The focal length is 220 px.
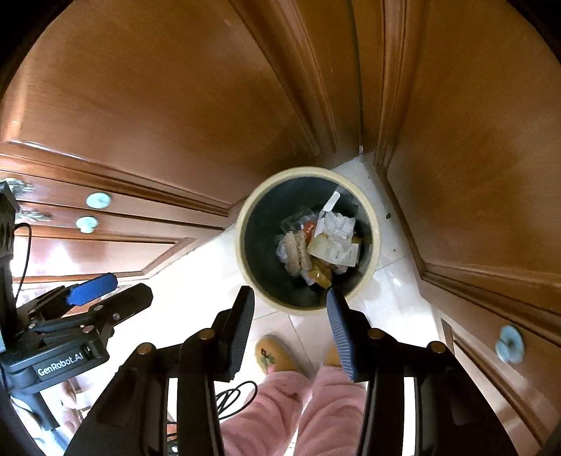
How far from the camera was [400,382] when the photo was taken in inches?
1.93

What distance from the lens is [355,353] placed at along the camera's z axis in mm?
68

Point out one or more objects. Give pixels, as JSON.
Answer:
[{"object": "flat paper packet", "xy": [330, 251]}]
